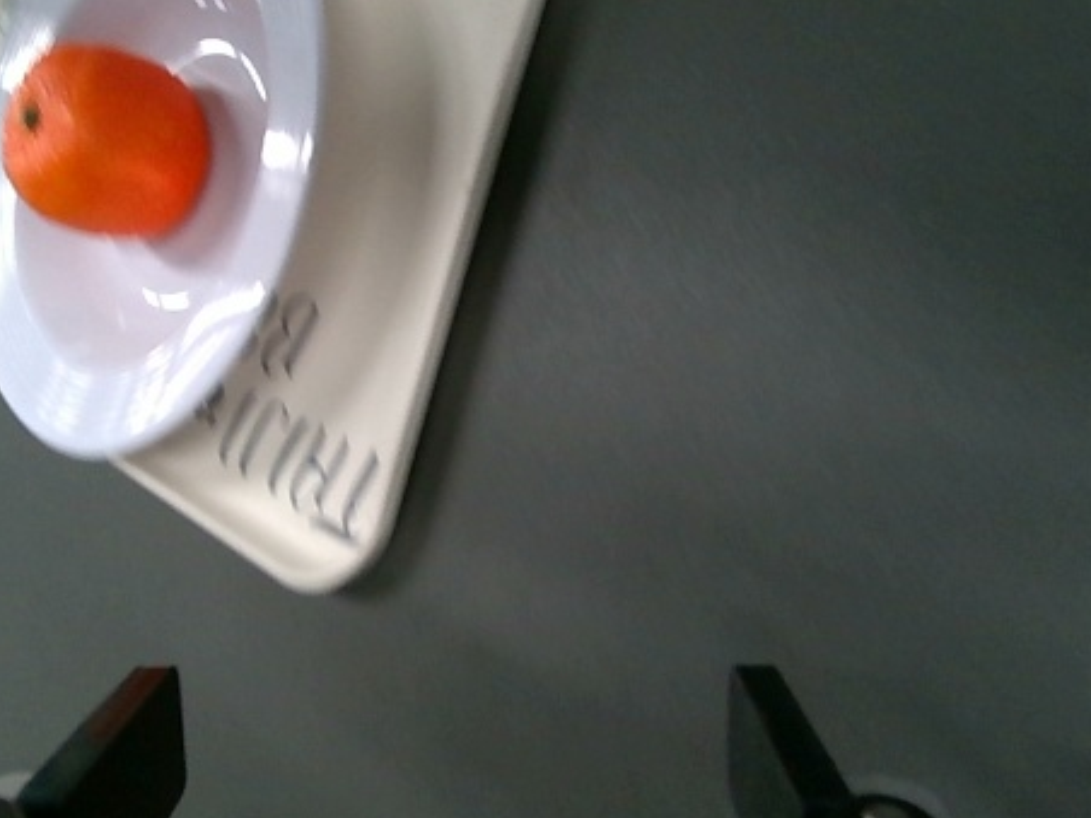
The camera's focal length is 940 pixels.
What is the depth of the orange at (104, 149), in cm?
33.4
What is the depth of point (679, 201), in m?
0.24
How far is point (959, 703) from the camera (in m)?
0.19
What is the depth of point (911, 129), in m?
0.21
